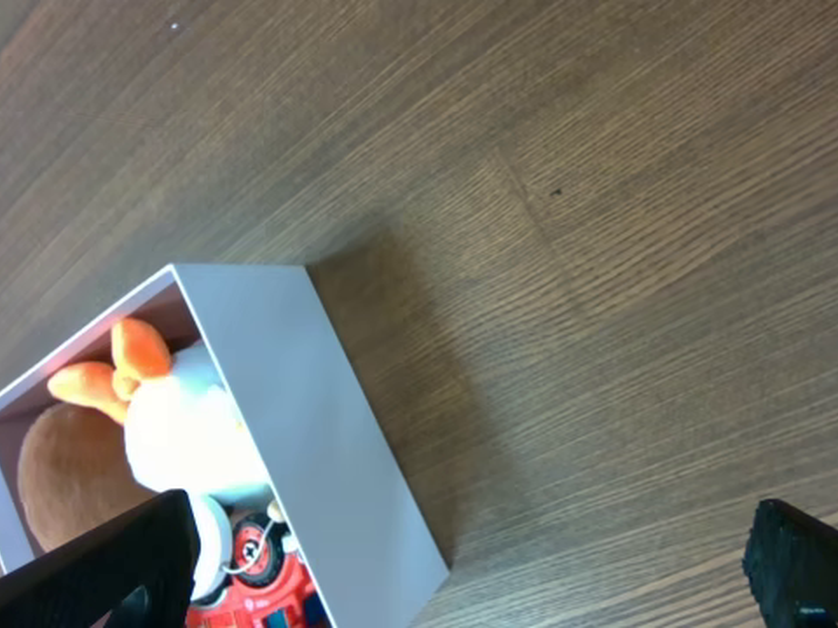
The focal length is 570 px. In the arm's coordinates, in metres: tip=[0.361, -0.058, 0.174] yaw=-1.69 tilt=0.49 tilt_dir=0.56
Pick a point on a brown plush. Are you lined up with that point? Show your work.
Brown plush: at (77, 487)
Going straight down, the gripper lands at: (608, 365)
Offset right in the image ≈ -0.258 m
Offset up in the image ≈ -0.066 m
Image right, in the arm's axes = (cos(yaw), sin(yaw)) = (cos(-1.69), sin(-1.69)) = (-0.119, -0.993)
Image up, in the arm's axes = (-sin(yaw), cos(yaw)) = (0.993, -0.119)
Move = offset right × image right + offset up × image up = -0.258 × (-0.119, -0.993) + (-0.066) × (0.993, -0.119) = (-0.035, 0.264) m
Goal = tip + move = (0.361, -0.058) + (-0.035, 0.264) = (0.326, 0.206) m
Distance to move = √((-0.035)² + 0.264²) = 0.266 m
Lined up (within 0.02 m)? 0.266 ≥ 0.02, so no
